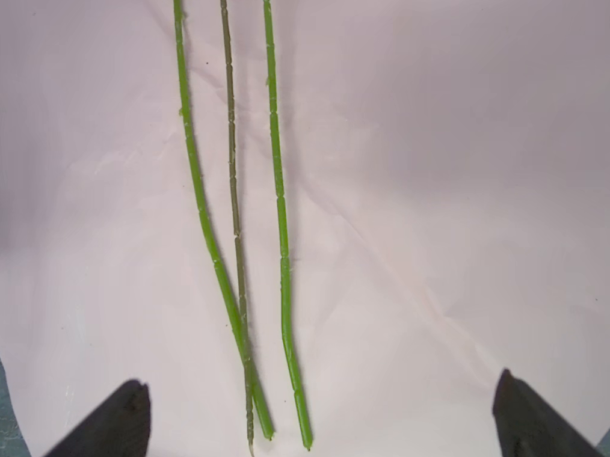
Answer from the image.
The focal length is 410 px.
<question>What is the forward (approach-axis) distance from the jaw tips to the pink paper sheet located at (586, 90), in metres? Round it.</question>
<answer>0.15 metres</answer>
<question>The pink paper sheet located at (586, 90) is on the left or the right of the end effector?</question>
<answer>Right</answer>
